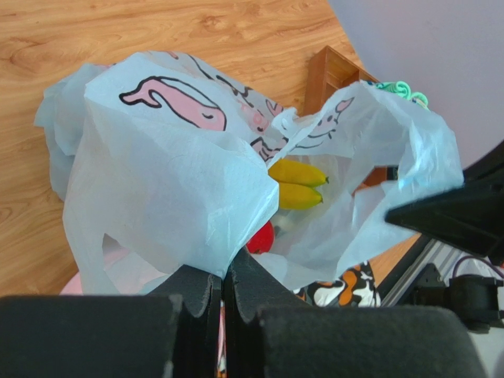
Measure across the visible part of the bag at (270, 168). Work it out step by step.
Real size ≈ 40.2 cm
Edges: (50, 174), (460, 164)
Size in the image = √((460 − 50)² + (174 − 164)²) = 410 px
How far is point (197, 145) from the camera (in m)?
0.114
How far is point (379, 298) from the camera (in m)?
0.574
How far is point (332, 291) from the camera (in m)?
0.503
